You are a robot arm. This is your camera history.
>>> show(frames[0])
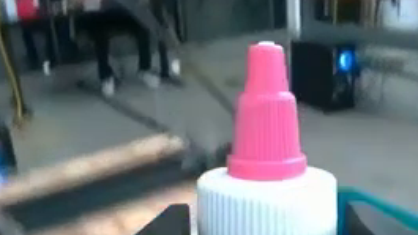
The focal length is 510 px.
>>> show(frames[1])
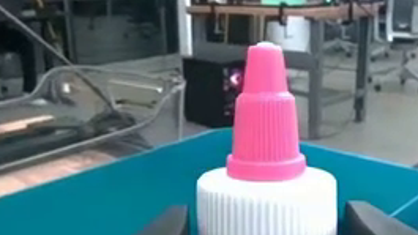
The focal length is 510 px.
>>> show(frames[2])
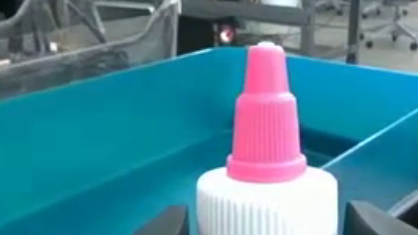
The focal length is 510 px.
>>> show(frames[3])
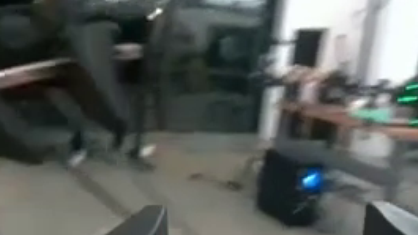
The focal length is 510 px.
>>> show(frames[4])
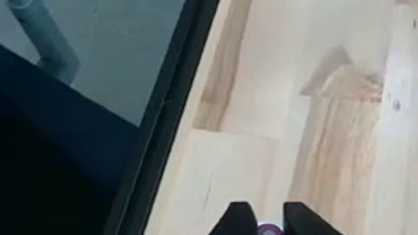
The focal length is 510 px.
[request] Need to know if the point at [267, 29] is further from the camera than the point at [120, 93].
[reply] no
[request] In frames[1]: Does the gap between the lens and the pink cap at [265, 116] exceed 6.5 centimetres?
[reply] yes
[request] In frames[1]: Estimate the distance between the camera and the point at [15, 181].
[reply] Maybe 50 centimetres.
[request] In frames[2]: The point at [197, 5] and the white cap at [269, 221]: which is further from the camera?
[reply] The point at [197, 5] is more distant.
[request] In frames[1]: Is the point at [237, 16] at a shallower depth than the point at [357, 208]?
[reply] no
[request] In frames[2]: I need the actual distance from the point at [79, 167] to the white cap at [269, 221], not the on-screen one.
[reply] Somewhere around 25 centimetres.
